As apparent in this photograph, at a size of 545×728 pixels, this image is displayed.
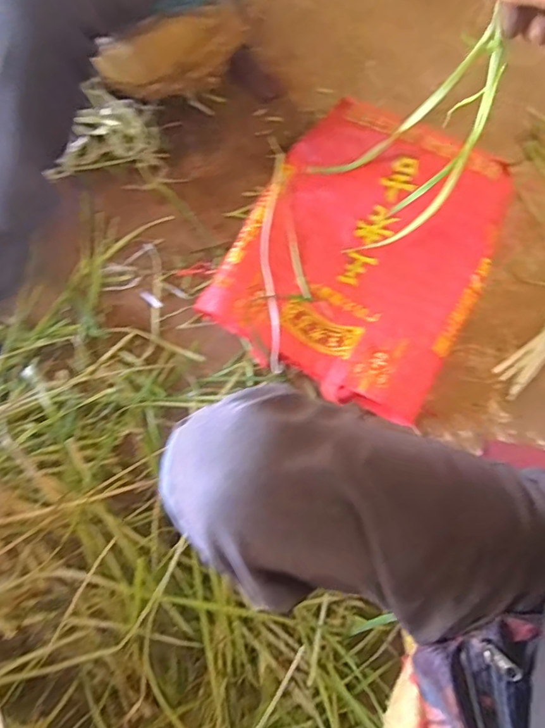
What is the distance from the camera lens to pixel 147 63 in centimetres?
74.0

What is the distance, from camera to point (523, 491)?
37.2 cm

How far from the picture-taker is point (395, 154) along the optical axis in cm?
71.4

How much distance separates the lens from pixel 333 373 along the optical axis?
71.0 cm

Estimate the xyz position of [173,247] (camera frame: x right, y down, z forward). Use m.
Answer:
(-0.163, -0.192, 0.822)

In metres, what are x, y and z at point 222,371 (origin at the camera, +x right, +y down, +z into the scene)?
(-0.077, 0.012, 0.770)

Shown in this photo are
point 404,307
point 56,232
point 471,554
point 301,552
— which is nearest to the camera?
point 301,552

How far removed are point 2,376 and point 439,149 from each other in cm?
72.2

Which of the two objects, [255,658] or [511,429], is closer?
[255,658]

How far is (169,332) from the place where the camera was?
2.594ft

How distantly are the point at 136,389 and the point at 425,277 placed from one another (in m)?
0.458

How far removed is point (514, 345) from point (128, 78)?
2.355ft

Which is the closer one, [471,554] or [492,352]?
[471,554]

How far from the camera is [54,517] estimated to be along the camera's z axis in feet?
2.072

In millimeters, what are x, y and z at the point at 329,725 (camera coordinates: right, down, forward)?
(68, 432, 597)

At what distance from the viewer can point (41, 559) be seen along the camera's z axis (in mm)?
609

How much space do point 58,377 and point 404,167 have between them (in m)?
0.597

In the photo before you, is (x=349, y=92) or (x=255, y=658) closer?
(x=255, y=658)

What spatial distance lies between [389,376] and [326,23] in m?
0.739

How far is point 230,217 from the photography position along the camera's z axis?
850 mm

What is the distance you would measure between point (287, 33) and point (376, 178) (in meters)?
0.433

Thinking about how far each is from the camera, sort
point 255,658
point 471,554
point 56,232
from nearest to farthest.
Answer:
point 471,554 < point 255,658 < point 56,232

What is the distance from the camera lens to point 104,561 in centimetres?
62.7
